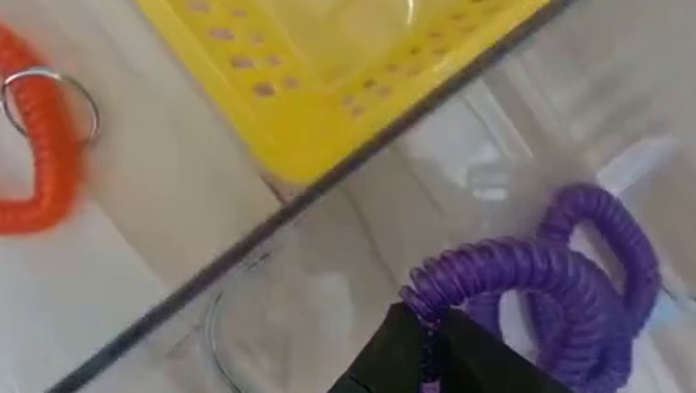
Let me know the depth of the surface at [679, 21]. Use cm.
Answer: 15.9
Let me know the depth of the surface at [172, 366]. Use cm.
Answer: 17.4
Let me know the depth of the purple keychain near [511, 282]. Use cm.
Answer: 10.7
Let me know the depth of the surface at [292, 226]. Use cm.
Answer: 16.8
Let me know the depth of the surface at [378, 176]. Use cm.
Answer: 16.5
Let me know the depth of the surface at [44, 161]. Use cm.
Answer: 15.8
